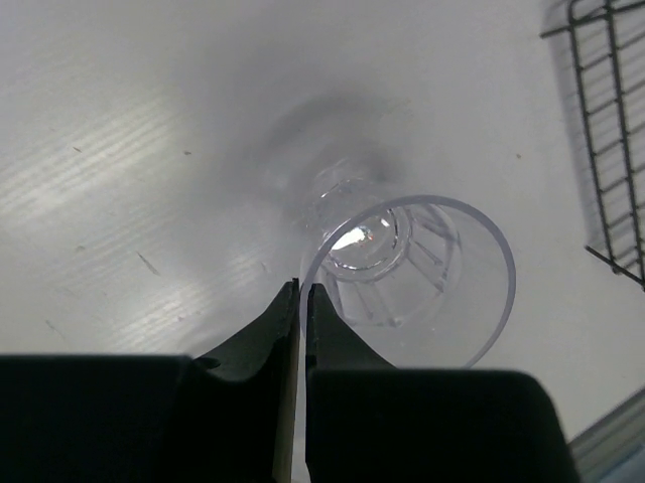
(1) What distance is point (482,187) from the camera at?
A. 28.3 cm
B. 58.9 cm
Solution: A.
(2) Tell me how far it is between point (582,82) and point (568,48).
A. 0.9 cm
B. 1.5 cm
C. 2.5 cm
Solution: C.
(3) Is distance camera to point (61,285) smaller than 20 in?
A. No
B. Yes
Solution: B.
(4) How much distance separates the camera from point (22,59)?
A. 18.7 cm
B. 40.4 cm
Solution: A.
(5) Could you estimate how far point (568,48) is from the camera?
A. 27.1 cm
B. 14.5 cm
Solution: A.
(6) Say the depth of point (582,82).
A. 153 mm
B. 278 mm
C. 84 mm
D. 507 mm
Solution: B.
